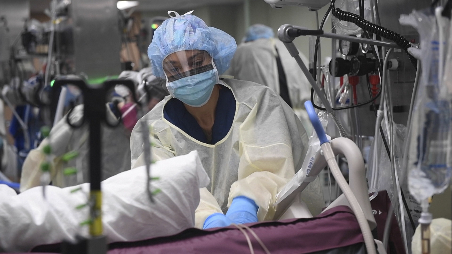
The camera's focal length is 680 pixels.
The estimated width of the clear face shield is 0.17m.
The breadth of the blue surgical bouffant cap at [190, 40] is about 0.25m.
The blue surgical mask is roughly 0.15m across.
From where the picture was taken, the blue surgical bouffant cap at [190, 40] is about 1.96m away.
